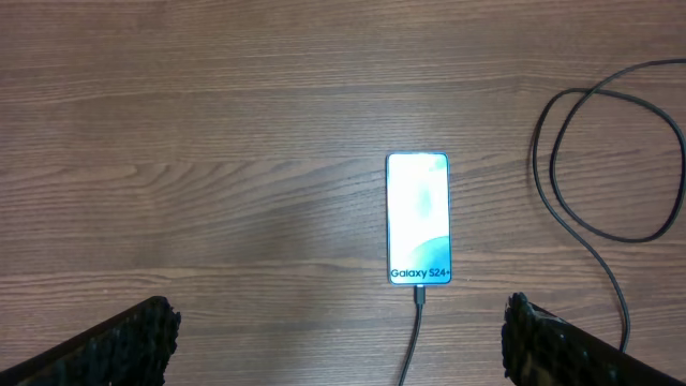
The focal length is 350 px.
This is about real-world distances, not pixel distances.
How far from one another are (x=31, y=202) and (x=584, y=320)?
680 millimetres

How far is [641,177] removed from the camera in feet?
1.458

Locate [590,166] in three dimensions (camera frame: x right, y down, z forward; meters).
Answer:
(0.315, -0.034, 0.442)

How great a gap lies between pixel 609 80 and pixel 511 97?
5.28 inches

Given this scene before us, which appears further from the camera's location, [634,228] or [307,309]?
[634,228]

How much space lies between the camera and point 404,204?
16.36 inches

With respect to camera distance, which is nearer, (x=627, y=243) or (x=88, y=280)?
(x=88, y=280)

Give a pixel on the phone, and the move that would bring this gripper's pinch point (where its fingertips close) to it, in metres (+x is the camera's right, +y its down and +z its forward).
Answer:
[417, 219], offset (0.088, -0.003, 0.319)

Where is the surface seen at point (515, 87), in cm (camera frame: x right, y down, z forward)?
(22.0, -13.7, 44.6)

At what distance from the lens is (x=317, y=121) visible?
0.430m

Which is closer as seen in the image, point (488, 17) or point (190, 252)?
point (190, 252)

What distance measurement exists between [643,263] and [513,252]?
169 mm

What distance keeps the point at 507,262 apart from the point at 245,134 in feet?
1.168

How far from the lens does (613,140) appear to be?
1.466 ft

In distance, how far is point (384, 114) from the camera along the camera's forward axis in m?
0.434

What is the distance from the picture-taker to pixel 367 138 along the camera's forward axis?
16.96 inches

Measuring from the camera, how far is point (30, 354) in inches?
15.35

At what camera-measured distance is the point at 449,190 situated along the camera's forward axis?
0.427 metres
